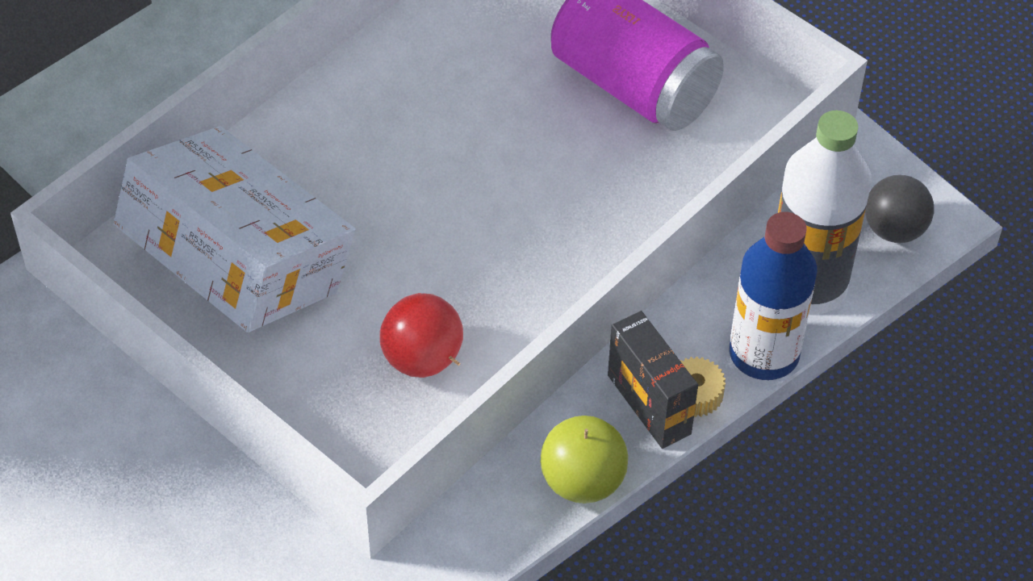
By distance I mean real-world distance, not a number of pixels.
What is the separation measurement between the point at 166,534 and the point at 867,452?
1.348m

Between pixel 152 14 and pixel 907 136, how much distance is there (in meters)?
1.445

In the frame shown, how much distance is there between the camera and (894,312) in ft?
5.882

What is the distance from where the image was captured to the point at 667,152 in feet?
6.137

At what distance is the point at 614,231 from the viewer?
1.819m

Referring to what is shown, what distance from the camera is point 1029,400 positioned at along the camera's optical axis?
2837 mm

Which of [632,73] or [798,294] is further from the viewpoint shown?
[632,73]

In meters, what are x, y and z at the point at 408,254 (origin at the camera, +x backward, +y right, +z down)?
(-1.802, -0.089, -0.030)

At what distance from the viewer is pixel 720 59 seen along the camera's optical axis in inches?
72.95

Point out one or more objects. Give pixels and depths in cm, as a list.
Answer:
- ball (899,208): 177.6 cm
- bottle (829,203): 166.0 cm

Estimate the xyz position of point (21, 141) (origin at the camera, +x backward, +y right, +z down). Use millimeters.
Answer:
(-1875, -427, -128)

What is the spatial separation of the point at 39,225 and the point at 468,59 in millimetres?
424

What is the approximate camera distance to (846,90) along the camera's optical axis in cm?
184.4

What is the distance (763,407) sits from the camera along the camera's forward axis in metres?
1.734

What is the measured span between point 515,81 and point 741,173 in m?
0.255

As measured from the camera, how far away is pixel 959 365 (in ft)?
9.413

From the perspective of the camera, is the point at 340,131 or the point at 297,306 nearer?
the point at 297,306

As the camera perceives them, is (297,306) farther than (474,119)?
No
